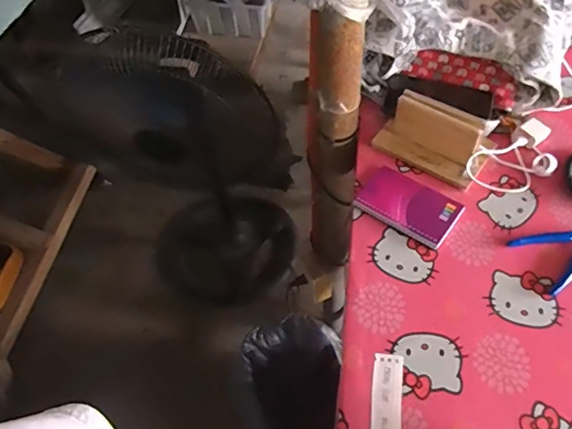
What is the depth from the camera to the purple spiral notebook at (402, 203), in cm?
65.4
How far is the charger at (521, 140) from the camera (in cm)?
68.4
